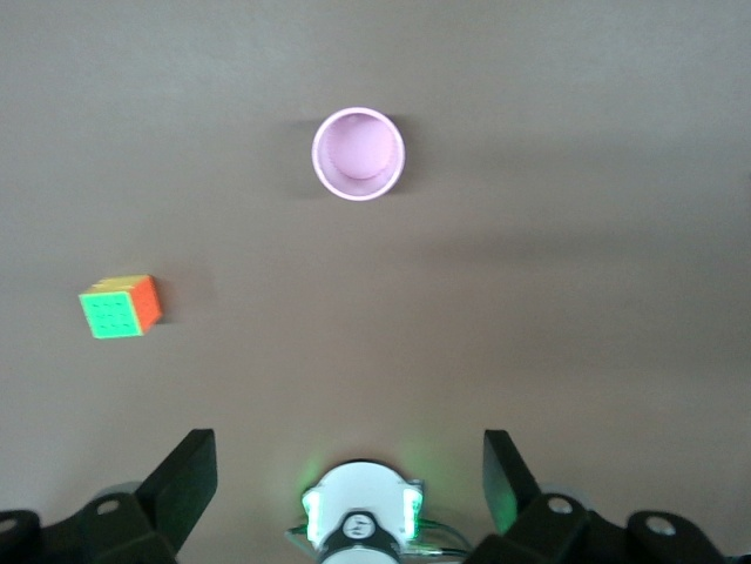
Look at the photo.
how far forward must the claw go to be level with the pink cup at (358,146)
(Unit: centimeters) 38.1 centimeters.
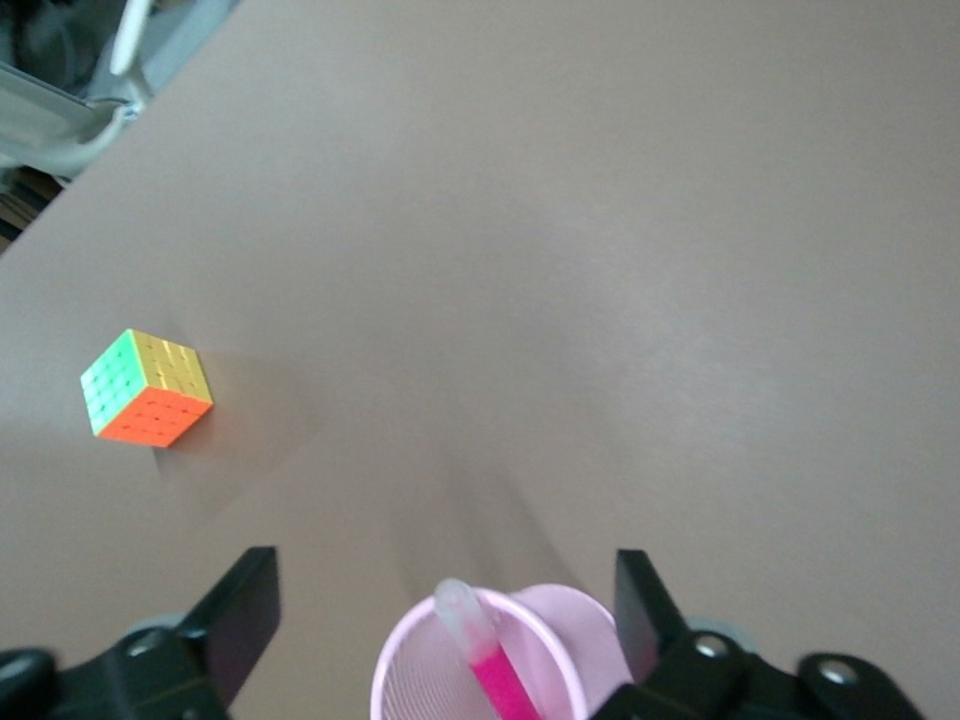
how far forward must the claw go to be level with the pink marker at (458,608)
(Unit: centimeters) 5.1 centimeters.
